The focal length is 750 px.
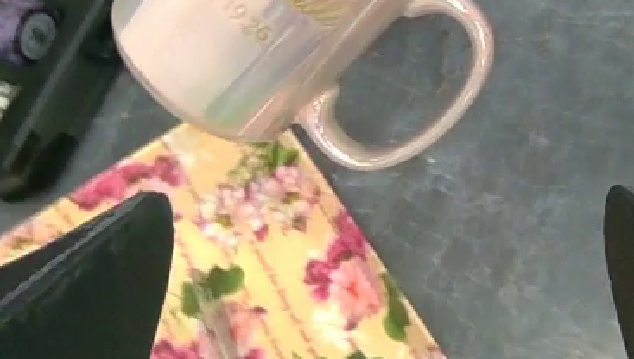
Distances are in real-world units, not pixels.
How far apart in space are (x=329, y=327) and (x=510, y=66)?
0.584ft

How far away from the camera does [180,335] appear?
1.319 ft

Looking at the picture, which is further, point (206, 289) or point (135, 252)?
point (206, 289)

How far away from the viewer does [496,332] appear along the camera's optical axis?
37.3 cm

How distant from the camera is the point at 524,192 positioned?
0.394 m

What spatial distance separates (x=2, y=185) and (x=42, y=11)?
10.0cm

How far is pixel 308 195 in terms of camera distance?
1.363 ft

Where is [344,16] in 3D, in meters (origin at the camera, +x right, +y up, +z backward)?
(0.010, 0.056, -0.252)

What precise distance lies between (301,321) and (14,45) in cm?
21.7

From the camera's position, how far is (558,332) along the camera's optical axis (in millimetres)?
366

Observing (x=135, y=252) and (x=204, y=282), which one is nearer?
(x=135, y=252)

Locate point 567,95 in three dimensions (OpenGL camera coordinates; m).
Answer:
(0.142, 0.047, -0.407)

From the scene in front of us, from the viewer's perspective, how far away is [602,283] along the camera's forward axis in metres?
0.369

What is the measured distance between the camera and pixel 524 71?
1.371 ft

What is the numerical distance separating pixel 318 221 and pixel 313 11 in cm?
17.9

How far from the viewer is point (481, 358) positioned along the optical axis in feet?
1.214

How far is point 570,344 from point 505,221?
6.9cm

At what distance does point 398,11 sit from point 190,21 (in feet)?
0.238

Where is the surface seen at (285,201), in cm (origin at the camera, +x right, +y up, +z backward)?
(-1.6, -1.1, -41.7)

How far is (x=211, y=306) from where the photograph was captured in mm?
403
